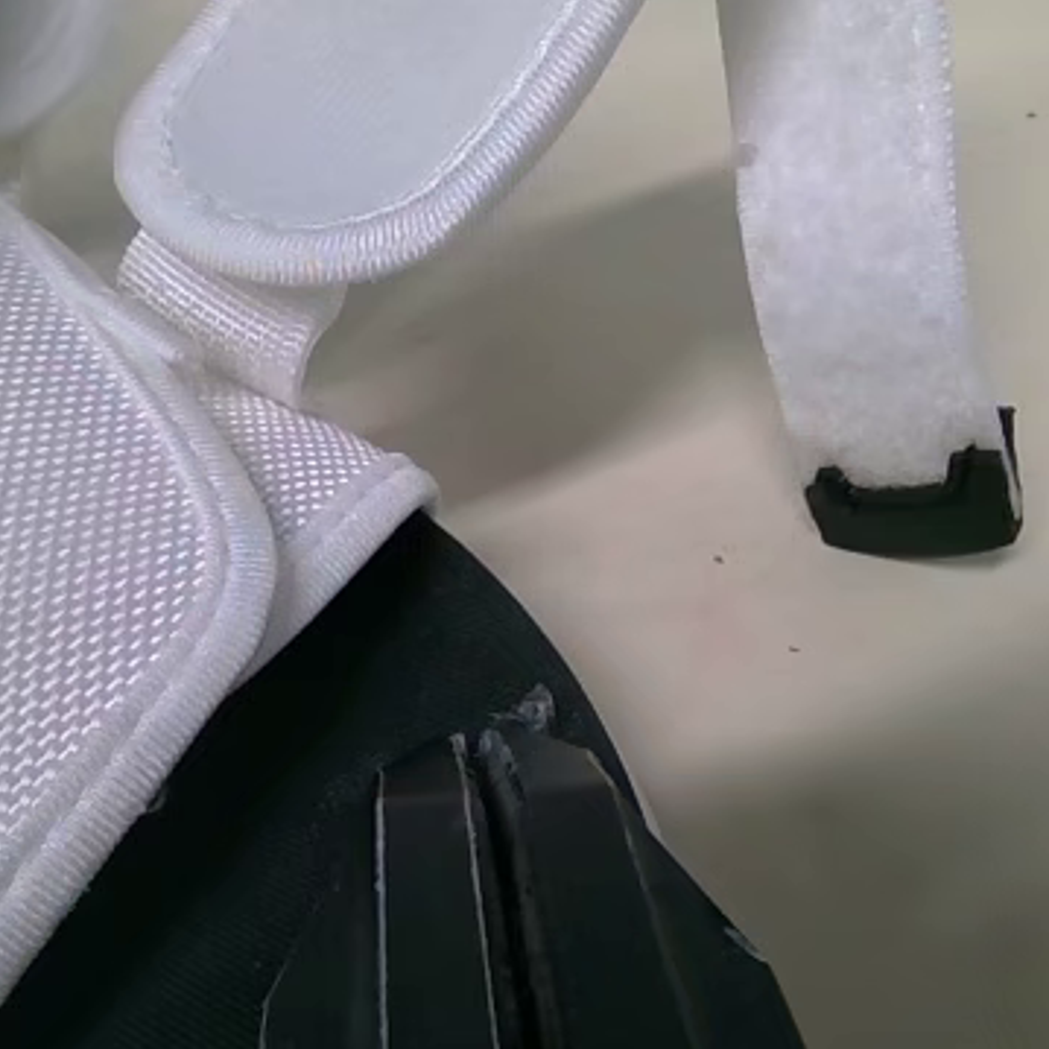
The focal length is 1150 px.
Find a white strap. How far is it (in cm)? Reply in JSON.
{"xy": [840, 68], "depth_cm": 10.7}
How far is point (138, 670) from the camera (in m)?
0.090
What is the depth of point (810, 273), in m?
0.120
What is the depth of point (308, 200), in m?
0.111
